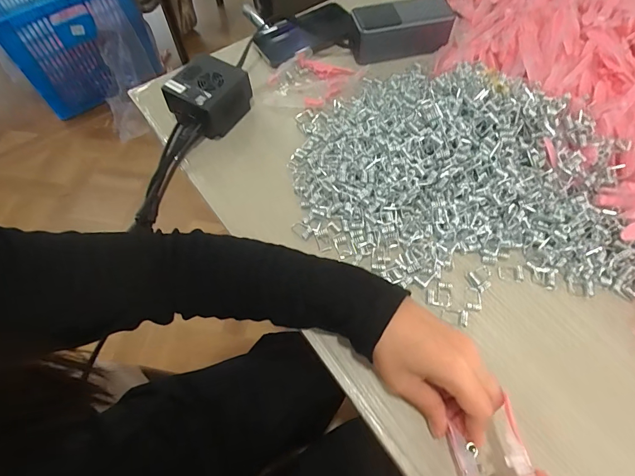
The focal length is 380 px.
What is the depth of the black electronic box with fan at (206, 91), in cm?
46.1
